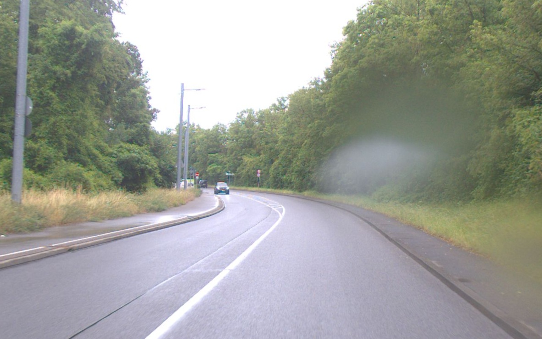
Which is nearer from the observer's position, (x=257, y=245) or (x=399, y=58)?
(x=257, y=245)

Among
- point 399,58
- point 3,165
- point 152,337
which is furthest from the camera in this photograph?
point 399,58

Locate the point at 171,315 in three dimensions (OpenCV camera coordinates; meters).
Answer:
(-1.15, 1.63, 8.74)

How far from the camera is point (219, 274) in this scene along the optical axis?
13130 mm

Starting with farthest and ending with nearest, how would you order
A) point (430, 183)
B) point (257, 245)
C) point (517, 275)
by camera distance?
1. point (430, 183)
2. point (257, 245)
3. point (517, 275)

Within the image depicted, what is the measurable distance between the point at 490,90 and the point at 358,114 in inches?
1524

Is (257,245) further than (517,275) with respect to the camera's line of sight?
Yes

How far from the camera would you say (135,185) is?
44.7 m

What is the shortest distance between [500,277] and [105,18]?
40.4 metres

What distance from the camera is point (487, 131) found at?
31290mm

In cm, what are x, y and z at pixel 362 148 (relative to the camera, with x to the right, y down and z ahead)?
(866, -189, 6958)

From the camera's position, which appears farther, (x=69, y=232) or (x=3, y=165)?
(x=3, y=165)

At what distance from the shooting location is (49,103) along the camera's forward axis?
39.8 metres

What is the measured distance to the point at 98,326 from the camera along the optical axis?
26.7 feet

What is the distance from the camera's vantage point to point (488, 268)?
12.7m

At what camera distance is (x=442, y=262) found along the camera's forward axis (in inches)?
546

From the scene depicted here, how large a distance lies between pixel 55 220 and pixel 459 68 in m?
22.0

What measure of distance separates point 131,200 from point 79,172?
2.83 meters

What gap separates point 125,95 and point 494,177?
47.5 m

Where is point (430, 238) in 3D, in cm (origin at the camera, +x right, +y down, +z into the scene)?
(432, 177, 1973)

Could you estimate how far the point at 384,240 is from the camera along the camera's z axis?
20469 millimetres

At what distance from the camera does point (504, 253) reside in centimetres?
1387

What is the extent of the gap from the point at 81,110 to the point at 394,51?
20423mm
